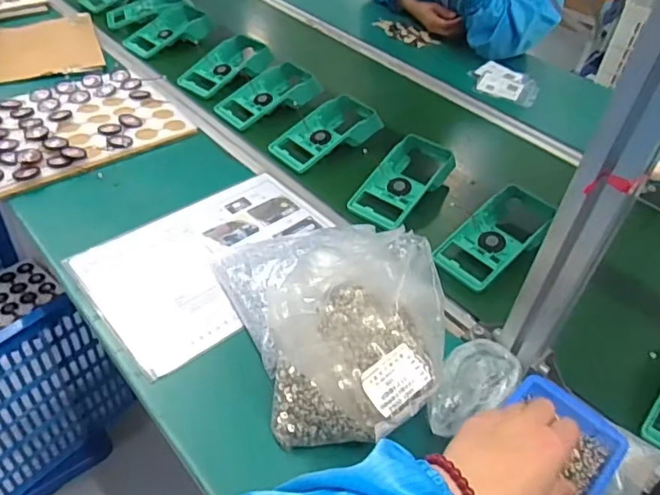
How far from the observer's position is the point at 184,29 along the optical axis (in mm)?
1078

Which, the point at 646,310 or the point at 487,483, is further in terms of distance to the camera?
the point at 646,310

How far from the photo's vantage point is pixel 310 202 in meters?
0.747

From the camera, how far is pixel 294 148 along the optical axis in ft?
2.710

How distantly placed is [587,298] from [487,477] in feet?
1.438

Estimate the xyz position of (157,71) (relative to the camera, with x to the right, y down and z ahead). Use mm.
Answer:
(-317, -323, 984)

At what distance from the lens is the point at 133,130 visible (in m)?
0.830

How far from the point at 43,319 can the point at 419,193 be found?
1.949 feet

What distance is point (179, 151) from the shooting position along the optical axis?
81.6cm

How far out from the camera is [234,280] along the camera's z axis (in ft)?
1.984

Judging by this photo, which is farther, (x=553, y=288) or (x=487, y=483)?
(x=553, y=288)

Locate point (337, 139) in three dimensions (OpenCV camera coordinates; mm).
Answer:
(12, -170, 839)

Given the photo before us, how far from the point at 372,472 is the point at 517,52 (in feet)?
3.356

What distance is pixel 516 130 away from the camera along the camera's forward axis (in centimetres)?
94.1

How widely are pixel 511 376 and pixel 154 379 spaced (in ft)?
1.152

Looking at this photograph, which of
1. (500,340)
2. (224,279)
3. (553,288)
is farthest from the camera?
(224,279)

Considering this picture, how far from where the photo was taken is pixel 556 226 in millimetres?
444

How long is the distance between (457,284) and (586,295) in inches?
8.08

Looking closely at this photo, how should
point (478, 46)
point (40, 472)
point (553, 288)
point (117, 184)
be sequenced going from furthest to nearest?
1. point (478, 46)
2. point (40, 472)
3. point (117, 184)
4. point (553, 288)

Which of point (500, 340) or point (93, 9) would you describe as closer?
point (500, 340)

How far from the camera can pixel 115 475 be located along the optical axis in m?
1.120

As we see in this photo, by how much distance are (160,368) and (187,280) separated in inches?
4.89

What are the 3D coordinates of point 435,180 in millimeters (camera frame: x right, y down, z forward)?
(153, -98, 780)
